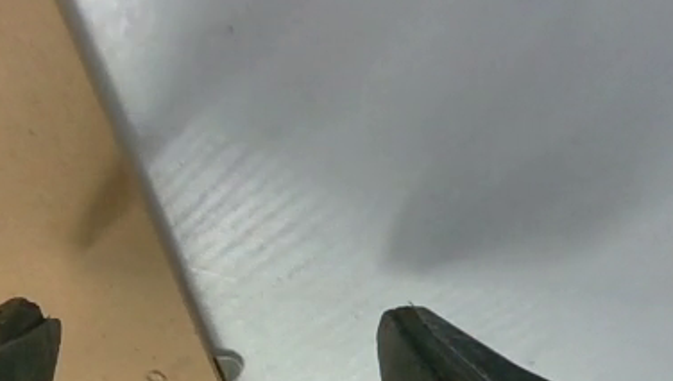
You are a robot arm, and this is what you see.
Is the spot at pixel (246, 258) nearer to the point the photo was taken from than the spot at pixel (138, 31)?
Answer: No.
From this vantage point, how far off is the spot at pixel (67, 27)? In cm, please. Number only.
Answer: 14.0
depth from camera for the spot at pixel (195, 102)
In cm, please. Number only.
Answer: 14.8
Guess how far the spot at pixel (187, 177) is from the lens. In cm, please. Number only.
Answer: 15.5
